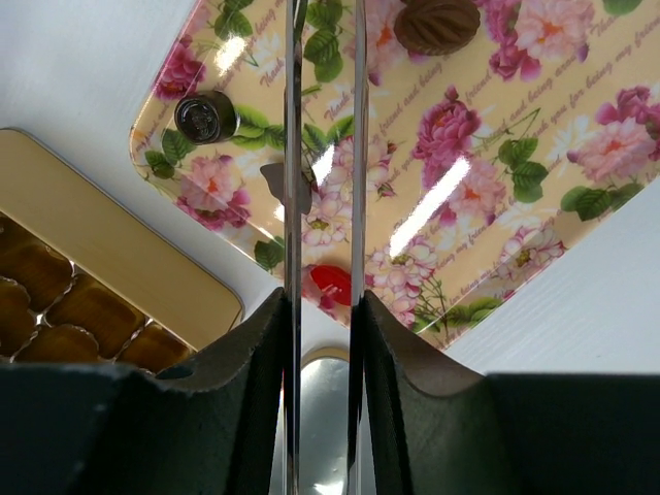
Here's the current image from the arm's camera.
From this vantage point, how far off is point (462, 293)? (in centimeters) The camera sees point (462, 293) at a depth of 23.7 cm.
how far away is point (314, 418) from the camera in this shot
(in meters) Seen from the camera, point (314, 418) lies at a depth of 0.294 m.
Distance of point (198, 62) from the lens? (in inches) The distance between the lens and point (198, 62) is 7.7 in.
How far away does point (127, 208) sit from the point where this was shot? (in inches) The camera is separated from point (127, 208) by 9.4 in.
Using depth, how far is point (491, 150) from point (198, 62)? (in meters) The distance separating point (491, 150) and point (198, 62) is roughly 0.151 m.
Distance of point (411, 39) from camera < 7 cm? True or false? False.
